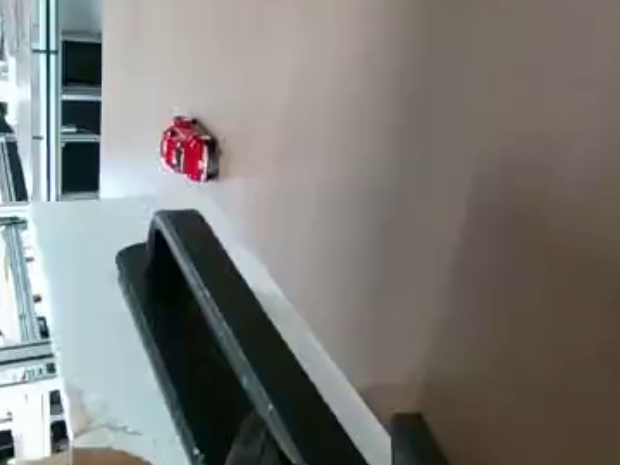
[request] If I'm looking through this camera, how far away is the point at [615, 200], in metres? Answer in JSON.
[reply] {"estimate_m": 0.248}
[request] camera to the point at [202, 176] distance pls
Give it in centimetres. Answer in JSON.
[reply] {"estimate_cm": 69.8}
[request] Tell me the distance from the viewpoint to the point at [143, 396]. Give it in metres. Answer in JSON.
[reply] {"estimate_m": 0.193}
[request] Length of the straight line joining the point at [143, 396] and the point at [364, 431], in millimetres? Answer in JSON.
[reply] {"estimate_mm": 64}
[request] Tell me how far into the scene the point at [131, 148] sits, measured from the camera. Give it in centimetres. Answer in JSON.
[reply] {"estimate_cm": 105.9}
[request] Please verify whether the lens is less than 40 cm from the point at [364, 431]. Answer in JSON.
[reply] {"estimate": true}
